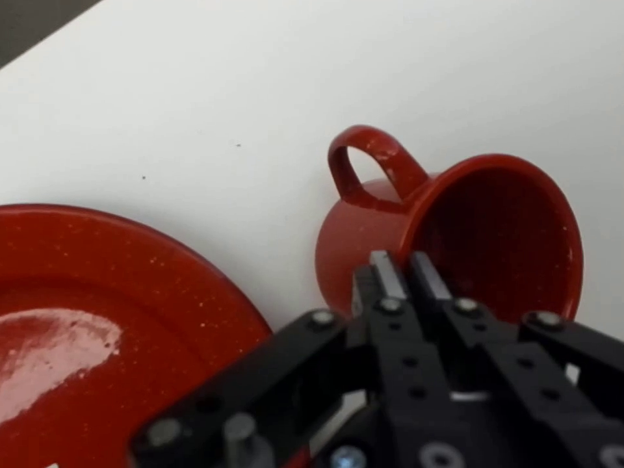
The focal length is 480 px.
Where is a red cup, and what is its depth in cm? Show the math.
Location: (483, 215)
Endpoints: (325, 218), (578, 230)
Size in pixels = √((578 - 325)² + (230 - 218)²) = 253 px
Real size ≈ 11.1 cm
Depth = focal length · real size / size in pixels = 480 · 11.1 / 253 = 21.1 cm
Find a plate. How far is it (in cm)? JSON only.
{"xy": [67, 319], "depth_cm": 23.9}
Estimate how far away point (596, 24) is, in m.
0.28
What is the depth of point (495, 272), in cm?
22.0
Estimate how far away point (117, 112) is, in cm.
24.7
